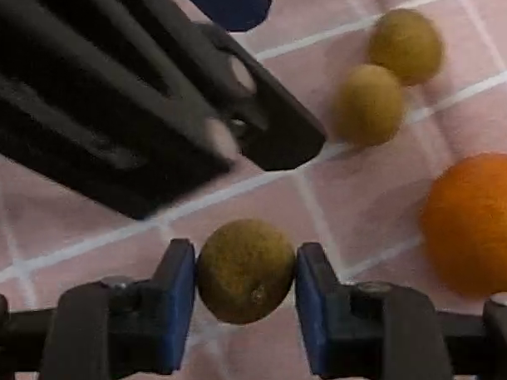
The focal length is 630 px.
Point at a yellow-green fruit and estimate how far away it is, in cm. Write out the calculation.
Pixel: (245, 264)
Opposite edges: (245, 219), (245, 323)
Apparent size = 323 - 219 = 104 px
Physical size: about 2.4 cm
Distance from the camera = focal length * physical size / apparent size = 630 * 2.4 / 104 = 14.5 cm
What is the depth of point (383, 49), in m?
0.207
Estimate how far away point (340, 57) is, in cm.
21.8
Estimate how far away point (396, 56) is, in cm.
20.5
